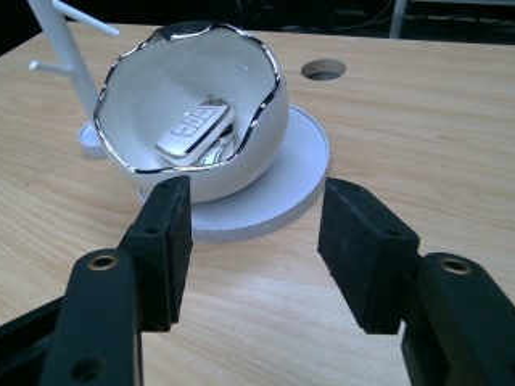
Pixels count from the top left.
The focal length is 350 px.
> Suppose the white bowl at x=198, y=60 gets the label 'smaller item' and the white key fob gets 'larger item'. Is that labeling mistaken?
Yes
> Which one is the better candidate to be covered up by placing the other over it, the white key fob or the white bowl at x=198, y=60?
The white key fob
